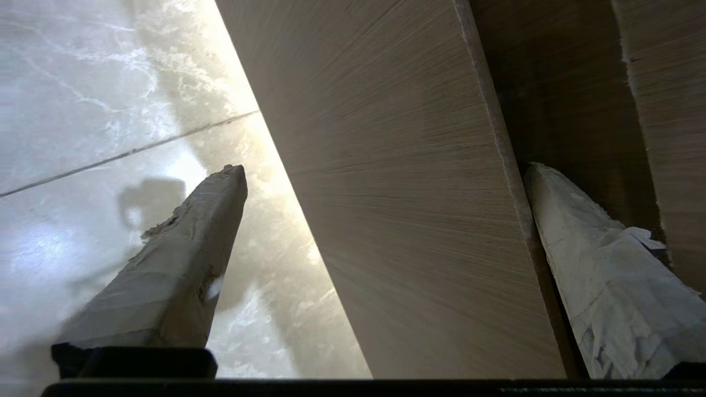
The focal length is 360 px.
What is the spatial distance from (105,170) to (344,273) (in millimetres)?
349

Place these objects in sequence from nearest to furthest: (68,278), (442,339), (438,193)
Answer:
(438,193)
(442,339)
(68,278)

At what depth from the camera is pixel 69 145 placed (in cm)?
42.9

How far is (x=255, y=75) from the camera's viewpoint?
0.968 feet

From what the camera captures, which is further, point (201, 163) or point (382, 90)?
point (201, 163)

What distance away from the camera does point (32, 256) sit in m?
0.418

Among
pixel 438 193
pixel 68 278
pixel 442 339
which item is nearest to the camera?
pixel 438 193

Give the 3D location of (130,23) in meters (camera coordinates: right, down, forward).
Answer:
(-0.283, -0.222, 0.448)

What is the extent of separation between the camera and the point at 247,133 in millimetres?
507

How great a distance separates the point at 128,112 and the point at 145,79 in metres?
0.048

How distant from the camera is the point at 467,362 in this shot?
18.0cm

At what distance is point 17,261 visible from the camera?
1.355 feet

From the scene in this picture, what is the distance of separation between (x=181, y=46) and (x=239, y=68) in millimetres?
76

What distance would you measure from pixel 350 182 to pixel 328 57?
7.3 cm

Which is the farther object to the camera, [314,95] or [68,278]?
[68,278]

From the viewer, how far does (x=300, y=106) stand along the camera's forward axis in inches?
9.45

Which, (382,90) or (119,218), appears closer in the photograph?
(382,90)

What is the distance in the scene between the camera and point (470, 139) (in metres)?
0.122

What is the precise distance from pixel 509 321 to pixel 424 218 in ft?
0.178

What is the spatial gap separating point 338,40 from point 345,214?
0.113 metres

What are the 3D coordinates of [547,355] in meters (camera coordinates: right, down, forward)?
(0.070, 0.057, 0.131)

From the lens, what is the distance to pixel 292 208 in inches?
21.12

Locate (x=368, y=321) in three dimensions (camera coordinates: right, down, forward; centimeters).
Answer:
(1.0, 10.0, 29.6)
